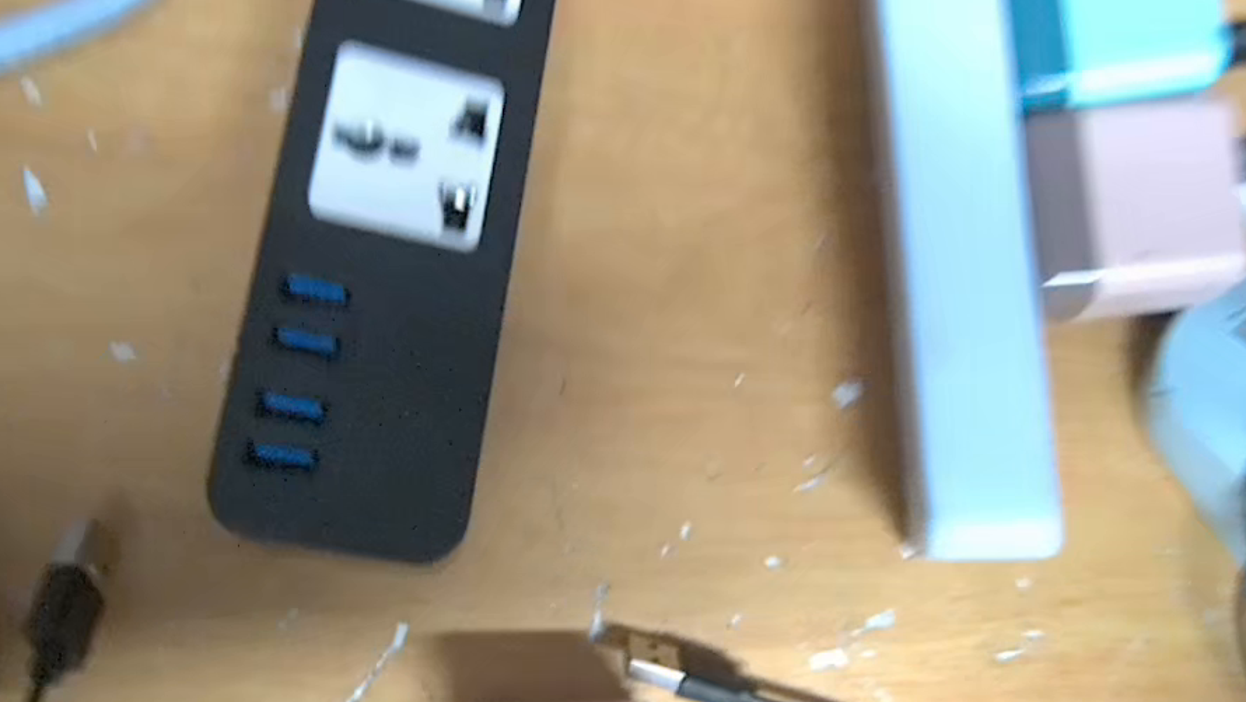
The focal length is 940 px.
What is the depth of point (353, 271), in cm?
18.3
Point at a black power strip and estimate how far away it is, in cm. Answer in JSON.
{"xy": [346, 456], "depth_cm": 17.8}
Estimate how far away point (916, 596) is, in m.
0.234
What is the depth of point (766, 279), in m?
0.237
